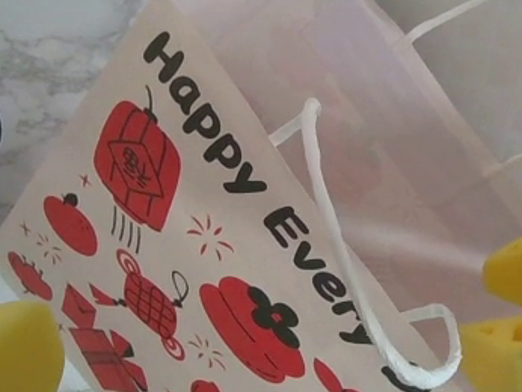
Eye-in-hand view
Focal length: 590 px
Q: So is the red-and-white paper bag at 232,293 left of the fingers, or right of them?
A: Should be left.
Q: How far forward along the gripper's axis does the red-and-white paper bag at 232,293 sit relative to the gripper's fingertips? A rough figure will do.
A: Around 0.12 m forward.
